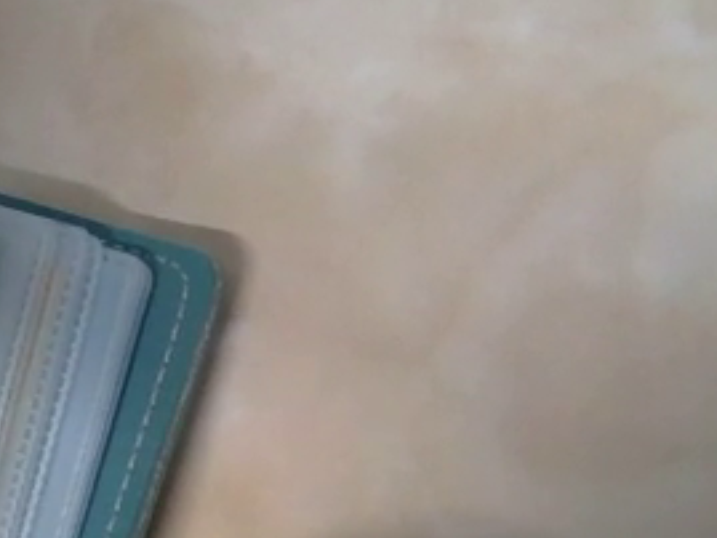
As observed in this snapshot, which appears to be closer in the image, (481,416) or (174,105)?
(481,416)

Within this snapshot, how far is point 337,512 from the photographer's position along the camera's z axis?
0.13m

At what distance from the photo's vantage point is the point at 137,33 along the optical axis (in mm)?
154

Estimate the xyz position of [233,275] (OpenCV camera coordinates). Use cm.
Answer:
(-1.7, 0.1, 14.1)

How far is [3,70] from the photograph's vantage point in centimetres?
16.2

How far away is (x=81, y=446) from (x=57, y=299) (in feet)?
0.06

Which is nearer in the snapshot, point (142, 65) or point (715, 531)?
point (715, 531)

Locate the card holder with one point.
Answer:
(150, 400)

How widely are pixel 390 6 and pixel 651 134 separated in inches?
1.46

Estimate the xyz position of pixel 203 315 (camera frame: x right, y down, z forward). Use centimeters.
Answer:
(-2.0, 0.6, 13.5)

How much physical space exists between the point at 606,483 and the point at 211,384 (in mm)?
52

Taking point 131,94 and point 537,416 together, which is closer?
point 537,416

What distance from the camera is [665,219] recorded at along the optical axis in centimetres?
12.2

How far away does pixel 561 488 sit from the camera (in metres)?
0.12

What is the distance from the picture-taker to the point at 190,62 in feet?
0.49

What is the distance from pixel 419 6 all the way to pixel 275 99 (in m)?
0.02

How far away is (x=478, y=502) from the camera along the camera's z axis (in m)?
0.12

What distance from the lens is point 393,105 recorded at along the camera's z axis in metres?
0.14
